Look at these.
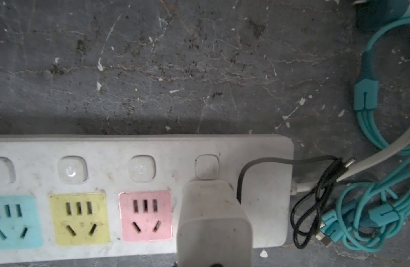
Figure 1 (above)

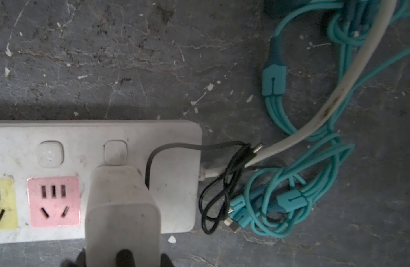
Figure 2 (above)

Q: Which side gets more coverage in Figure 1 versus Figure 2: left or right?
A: left
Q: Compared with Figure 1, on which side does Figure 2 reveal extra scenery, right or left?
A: right
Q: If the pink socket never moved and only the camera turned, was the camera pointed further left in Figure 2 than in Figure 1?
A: no
